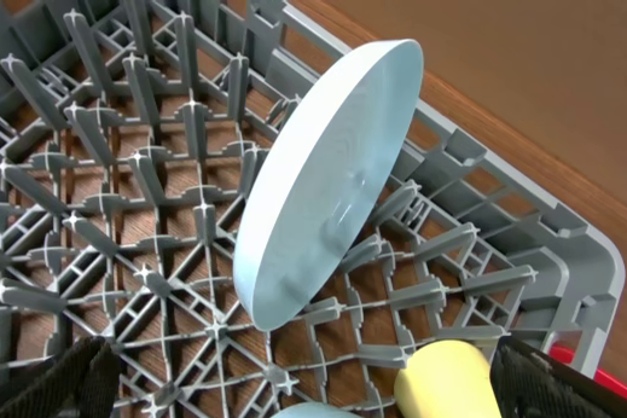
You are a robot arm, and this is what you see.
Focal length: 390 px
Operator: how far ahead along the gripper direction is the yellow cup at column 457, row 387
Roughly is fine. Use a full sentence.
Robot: Depth-wise, along the approach, the yellow cup at column 457, row 387 lies in front of the fingers by 10 cm.
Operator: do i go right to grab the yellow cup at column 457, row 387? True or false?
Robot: true
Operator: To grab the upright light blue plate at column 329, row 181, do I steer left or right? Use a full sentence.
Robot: The side of the gripper that the upright light blue plate at column 329, row 181 is on is the right.
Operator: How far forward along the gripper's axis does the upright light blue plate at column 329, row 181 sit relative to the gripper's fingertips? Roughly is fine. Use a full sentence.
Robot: Along the gripper's pointing direction, the upright light blue plate at column 329, row 181 lies ahead of the fingertips by 19 cm.
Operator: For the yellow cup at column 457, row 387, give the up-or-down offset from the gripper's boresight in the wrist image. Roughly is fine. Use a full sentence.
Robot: According to the wrist camera, the yellow cup at column 457, row 387 sits relative to the claw's center line at 13 cm down.
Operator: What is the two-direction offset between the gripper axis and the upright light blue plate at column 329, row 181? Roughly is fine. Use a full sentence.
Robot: The in-plane displacement from the gripper axis to the upright light blue plate at column 329, row 181 amounts to 2 cm right and 3 cm down.
